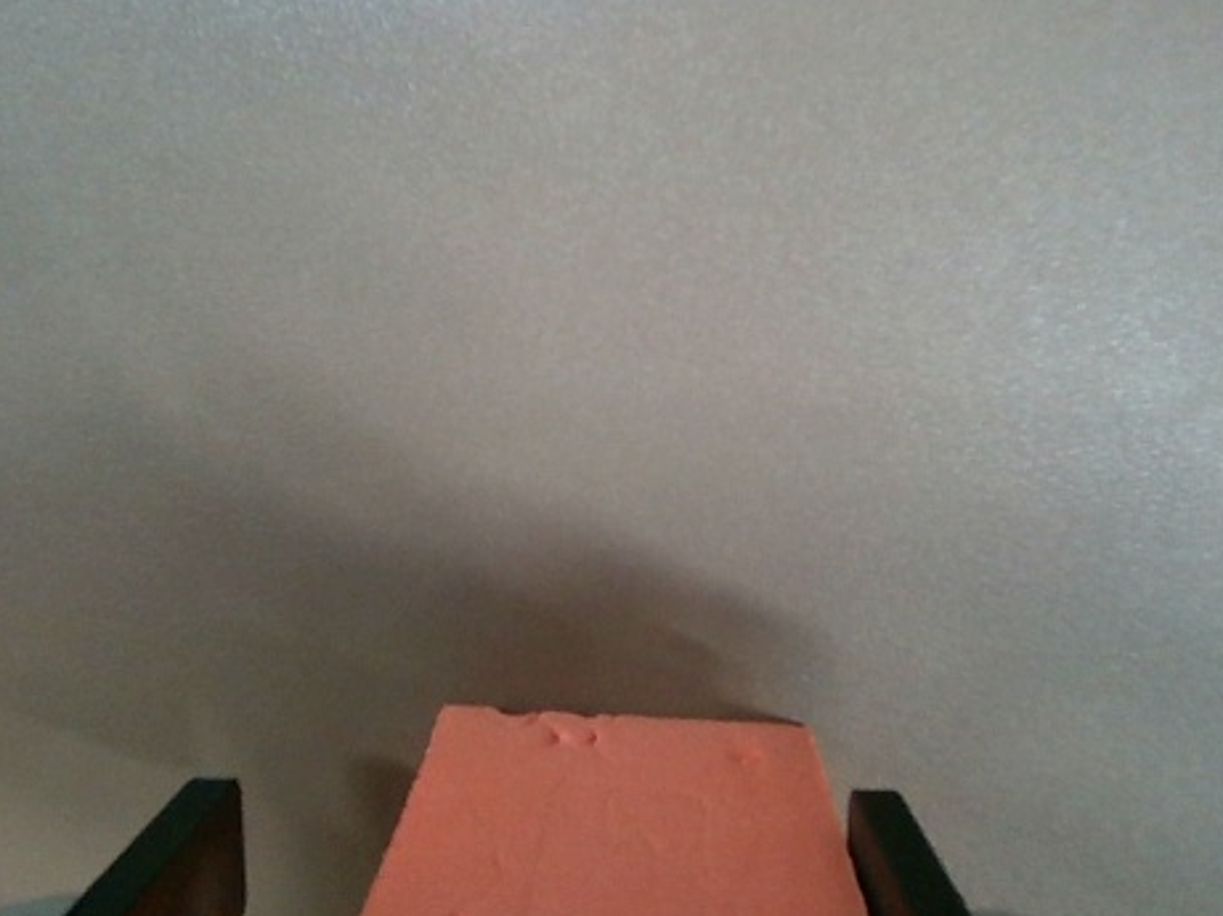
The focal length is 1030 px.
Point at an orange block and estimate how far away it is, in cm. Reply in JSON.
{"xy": [616, 893], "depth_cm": 12.8}
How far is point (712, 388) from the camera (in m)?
0.159
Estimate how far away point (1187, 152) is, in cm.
15.0
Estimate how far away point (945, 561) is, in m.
0.165
